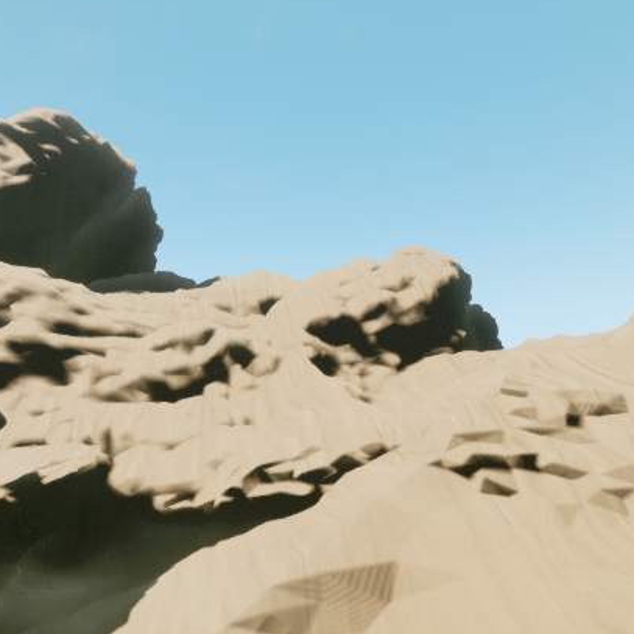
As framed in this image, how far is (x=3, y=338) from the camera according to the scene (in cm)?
2870

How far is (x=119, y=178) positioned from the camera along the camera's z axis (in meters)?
63.8

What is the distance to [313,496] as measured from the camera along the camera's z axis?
2030 centimetres

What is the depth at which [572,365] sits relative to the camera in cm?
2403

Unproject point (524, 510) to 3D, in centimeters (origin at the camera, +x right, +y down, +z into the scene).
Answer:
(669, 621, 1727)

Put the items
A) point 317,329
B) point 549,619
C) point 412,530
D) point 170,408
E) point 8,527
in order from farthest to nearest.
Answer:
1. point 317,329
2. point 170,408
3. point 8,527
4. point 412,530
5. point 549,619

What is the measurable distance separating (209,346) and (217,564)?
13457 mm

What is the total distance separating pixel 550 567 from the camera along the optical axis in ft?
50.4

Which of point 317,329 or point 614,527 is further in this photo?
point 317,329

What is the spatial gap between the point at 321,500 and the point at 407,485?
3.97 meters

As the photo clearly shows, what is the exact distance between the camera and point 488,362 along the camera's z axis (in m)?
31.6

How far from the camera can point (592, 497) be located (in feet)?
56.0

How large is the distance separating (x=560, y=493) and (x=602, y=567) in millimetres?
2523

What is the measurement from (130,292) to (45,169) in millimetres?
18783

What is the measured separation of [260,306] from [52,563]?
25.6 metres

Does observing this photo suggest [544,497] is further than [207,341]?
No

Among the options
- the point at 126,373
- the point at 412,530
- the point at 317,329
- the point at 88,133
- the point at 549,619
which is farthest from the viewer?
the point at 88,133

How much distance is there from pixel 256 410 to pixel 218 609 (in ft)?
40.3

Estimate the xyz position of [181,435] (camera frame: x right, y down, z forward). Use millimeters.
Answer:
(-6442, 5480, 23666)

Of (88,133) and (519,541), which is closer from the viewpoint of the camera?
(519,541)

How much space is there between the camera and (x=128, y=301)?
133 feet

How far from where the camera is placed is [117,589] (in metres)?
24.1

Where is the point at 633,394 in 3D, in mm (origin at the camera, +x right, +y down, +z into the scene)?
(11864, 2836, 19856)
